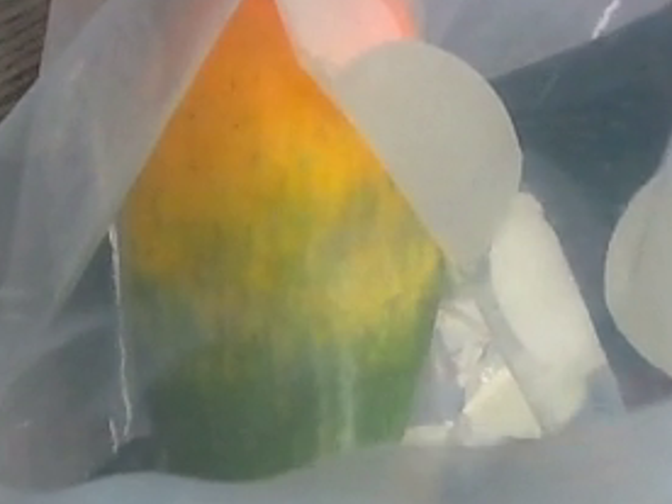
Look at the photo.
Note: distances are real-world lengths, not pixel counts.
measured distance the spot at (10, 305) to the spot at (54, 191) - 2.0cm.
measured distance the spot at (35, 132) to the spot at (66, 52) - 1.4cm.
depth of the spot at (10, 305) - 15.4cm.
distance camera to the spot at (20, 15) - 16.0cm.
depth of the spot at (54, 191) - 15.3cm.
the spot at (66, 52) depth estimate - 15.5cm.
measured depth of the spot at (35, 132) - 15.4cm.
